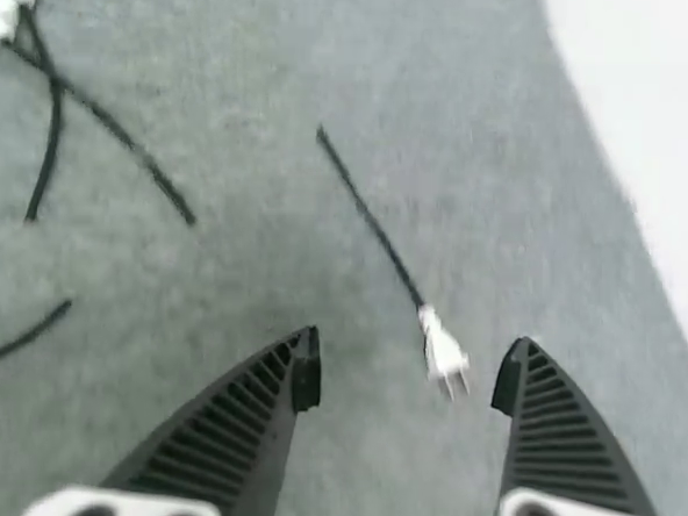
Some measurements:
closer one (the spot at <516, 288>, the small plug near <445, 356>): The small plug near <445, 356>
